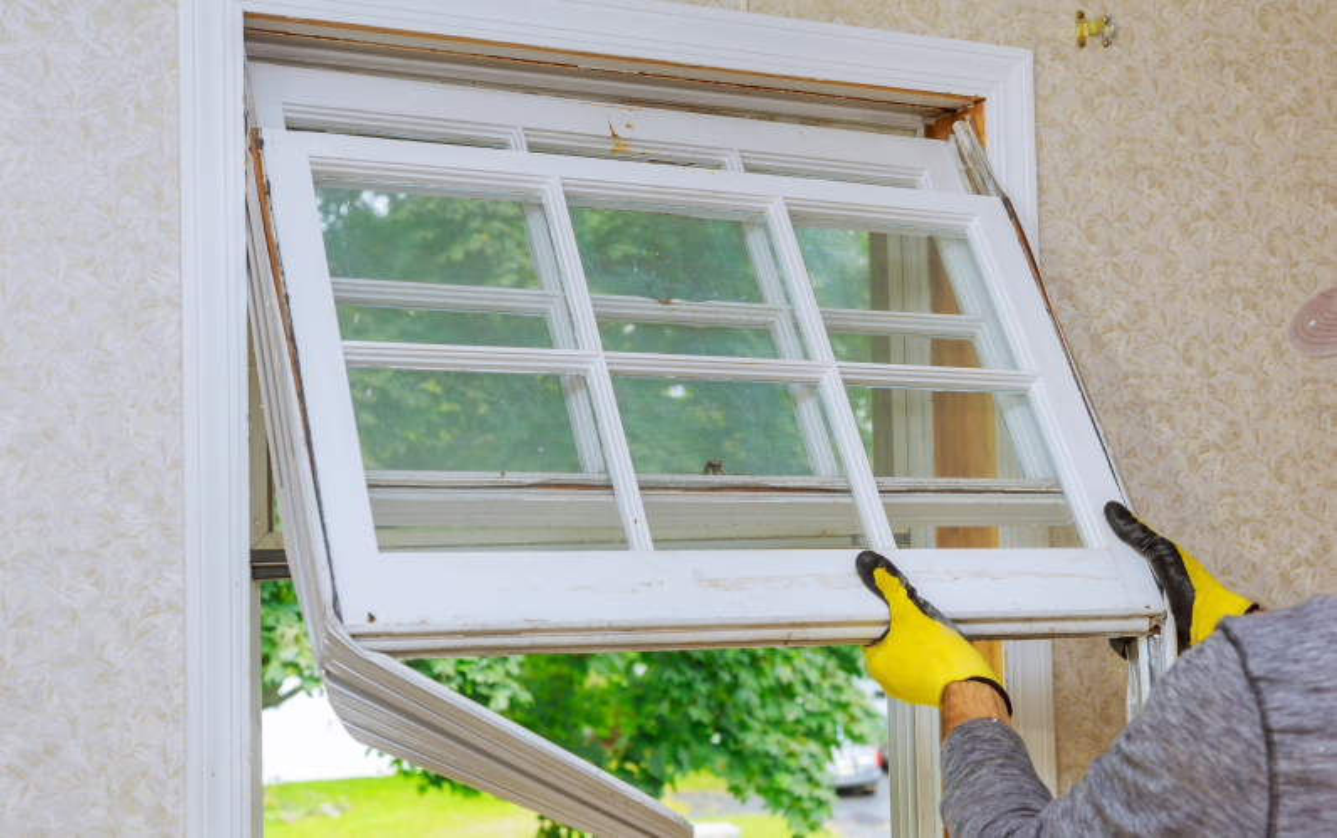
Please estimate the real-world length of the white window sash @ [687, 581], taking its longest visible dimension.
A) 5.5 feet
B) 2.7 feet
B

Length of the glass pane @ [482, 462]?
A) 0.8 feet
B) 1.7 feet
A

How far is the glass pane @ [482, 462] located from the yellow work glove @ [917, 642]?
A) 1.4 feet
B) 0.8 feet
A

